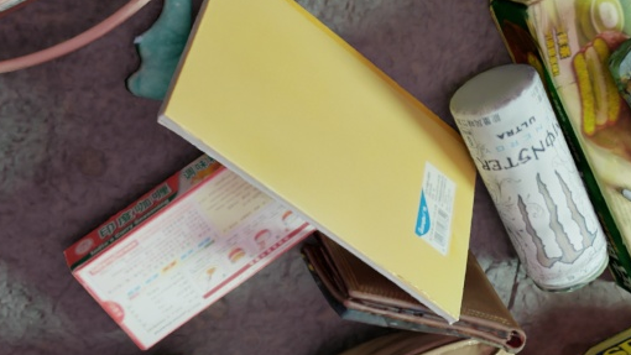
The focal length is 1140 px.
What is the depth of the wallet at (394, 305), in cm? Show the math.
Edges: (301, 247), (524, 343)
Real span ≈ 15.1 cm
Span in the image = sqrt((524 - 301)^2 + (343 - 247)^2) = 243 px
Distance = focal length * real span / span in the image = 1140 * 15.1 / 243 = 70.8 cm
